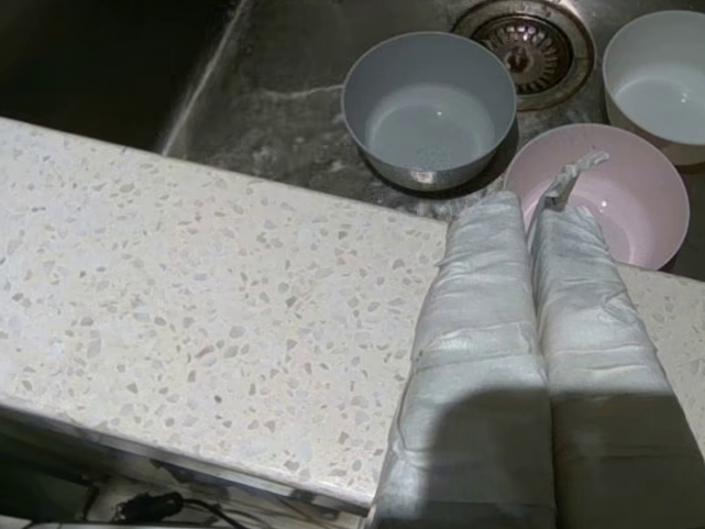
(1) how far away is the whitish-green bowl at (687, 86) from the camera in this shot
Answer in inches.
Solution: The camera is 19.9 inches from the whitish-green bowl at (687, 86).
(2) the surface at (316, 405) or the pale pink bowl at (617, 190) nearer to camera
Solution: the surface at (316, 405)
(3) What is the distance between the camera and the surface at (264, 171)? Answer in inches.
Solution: It's about 20.5 inches away.
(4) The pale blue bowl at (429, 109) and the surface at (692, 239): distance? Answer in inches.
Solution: My estimate is 8.3 inches.
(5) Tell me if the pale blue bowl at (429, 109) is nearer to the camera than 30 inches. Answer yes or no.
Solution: Yes.
